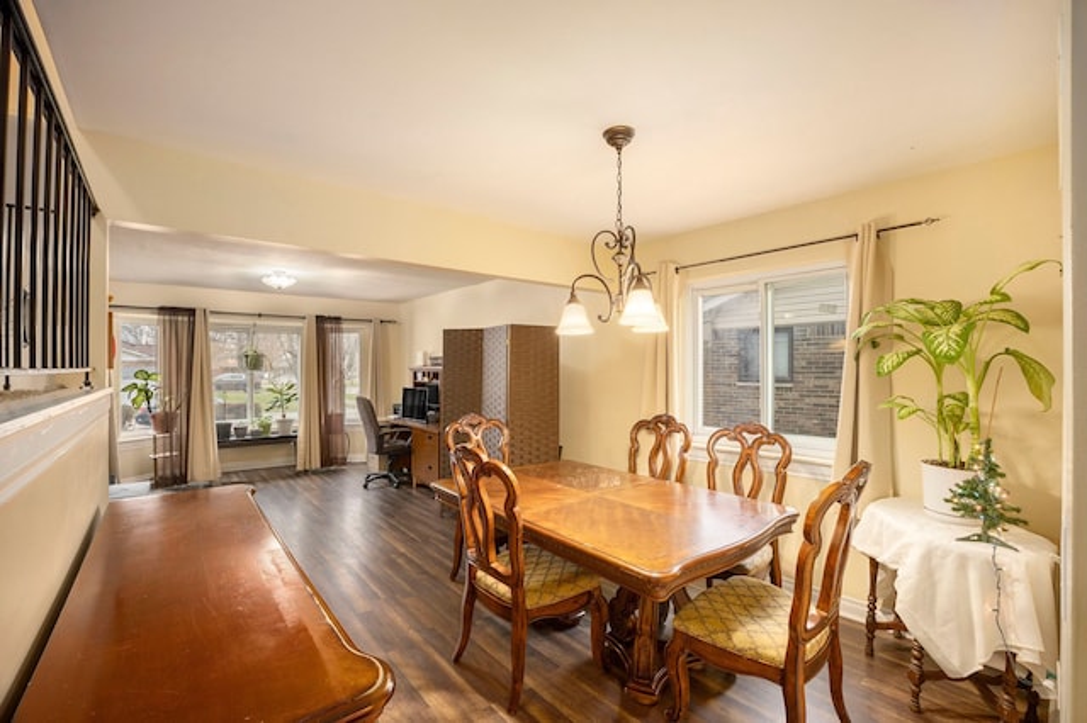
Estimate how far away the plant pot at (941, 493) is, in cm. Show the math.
Edges: (946, 465), (946, 520)
Actual span ≈ 25.4 cm
Span in the image = 520 - 465 = 55 px
Focal length ≈ 490 px
Depth = focal length * actual span / span in the image = 490 * 25.4 / 55 = 226.3 cm
